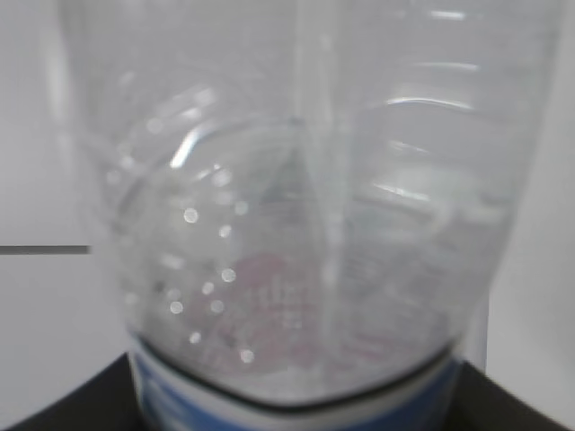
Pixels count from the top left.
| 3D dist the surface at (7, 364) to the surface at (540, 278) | 40.0 cm. |
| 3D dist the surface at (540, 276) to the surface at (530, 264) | 1.4 cm. |
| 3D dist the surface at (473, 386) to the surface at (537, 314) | 29.3 cm. |
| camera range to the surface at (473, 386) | 7.9 cm. |
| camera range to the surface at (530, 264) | 33.4 cm. |
